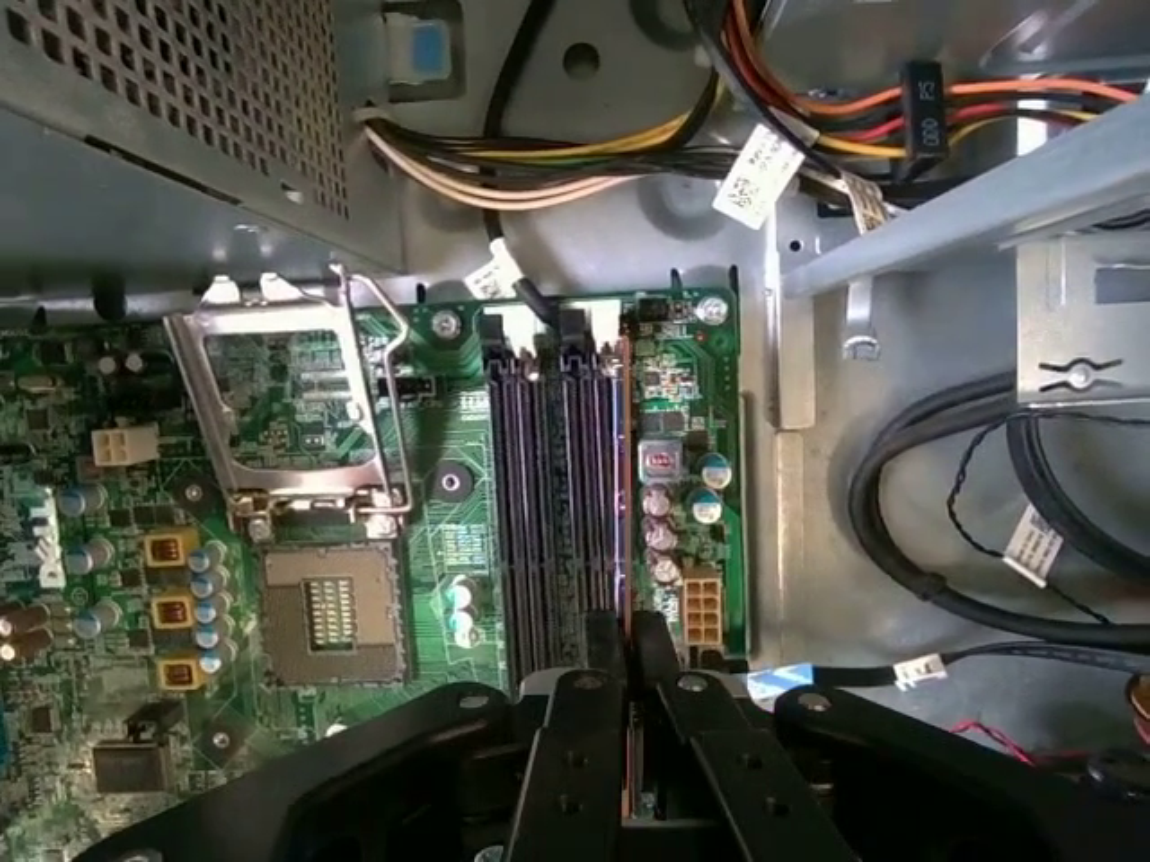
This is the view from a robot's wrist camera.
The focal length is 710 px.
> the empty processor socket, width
Looks like 3.8 centimeters.
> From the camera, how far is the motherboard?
About 20.0 centimeters.
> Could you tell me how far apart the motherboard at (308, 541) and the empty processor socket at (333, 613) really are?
I get 2.2 centimeters.
